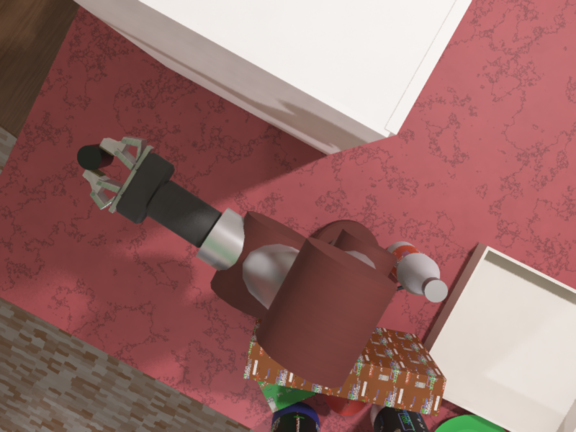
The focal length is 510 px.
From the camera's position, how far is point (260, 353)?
2.364 feet

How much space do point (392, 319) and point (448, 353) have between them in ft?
0.38

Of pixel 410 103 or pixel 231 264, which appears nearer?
pixel 410 103

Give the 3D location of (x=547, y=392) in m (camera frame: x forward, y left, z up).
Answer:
(0.910, -0.463, -0.314)

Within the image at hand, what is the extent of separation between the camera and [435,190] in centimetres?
88.1

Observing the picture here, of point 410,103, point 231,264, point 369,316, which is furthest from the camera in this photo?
point 231,264

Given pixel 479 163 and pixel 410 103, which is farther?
pixel 479 163

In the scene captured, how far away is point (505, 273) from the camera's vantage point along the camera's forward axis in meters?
0.89

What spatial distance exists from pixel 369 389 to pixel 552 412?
420 millimetres

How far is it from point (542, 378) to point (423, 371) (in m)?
0.32

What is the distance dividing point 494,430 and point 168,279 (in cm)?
64.0

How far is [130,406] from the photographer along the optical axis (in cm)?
185.3

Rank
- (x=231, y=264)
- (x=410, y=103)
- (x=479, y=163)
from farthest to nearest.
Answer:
(x=479, y=163), (x=231, y=264), (x=410, y=103)

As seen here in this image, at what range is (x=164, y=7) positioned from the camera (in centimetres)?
26.6

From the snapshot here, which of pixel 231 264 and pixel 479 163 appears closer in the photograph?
pixel 231 264

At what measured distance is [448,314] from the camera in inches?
34.26

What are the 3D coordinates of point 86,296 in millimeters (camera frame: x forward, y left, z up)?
(916, 361, -144)

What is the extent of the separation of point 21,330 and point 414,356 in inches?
61.72

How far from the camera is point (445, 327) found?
865 mm

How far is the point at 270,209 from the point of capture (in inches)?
35.11

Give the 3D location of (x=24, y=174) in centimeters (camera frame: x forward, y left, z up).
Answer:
(89.6, 46.4, 7.3)

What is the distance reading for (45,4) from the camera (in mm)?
1265

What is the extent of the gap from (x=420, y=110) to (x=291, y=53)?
648 millimetres
